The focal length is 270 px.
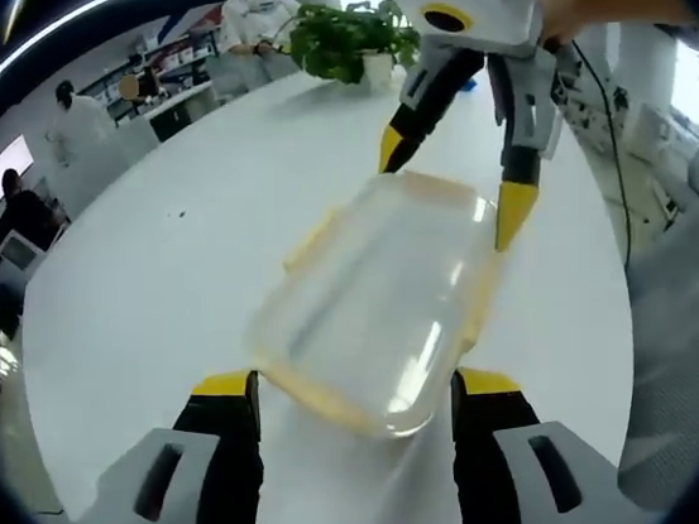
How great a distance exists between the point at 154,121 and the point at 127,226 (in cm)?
285.9

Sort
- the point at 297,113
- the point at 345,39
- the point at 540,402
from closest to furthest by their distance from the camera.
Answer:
the point at 540,402, the point at 345,39, the point at 297,113

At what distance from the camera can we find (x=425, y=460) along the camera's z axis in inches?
5.28

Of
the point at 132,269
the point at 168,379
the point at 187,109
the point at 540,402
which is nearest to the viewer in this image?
the point at 540,402

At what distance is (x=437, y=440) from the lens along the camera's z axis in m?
0.14

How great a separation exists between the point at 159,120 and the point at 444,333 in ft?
11.60

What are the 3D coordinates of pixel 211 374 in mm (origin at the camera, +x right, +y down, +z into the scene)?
(-116, 96, 191)

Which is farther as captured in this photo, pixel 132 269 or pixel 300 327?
pixel 132 269

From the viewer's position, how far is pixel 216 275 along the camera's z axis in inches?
10.31

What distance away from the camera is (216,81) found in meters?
1.54

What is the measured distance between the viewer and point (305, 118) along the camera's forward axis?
54.0 centimetres

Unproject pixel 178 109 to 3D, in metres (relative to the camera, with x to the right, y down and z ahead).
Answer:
(-2.280, -1.982, 2.584)

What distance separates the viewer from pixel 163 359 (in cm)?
20.1

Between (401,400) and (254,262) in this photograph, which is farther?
(254,262)

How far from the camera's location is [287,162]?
40.0cm

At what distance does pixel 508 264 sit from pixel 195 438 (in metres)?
0.26

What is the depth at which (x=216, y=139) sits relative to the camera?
22.30 inches

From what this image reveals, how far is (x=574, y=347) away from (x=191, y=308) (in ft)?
1.17

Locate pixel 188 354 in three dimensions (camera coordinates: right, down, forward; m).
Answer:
(-0.147, 0.086, 0.205)

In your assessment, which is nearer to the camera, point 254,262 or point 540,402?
point 540,402

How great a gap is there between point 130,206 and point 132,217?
7.1 cm

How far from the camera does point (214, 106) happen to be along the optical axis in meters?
2.58

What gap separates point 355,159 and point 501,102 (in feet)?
0.88
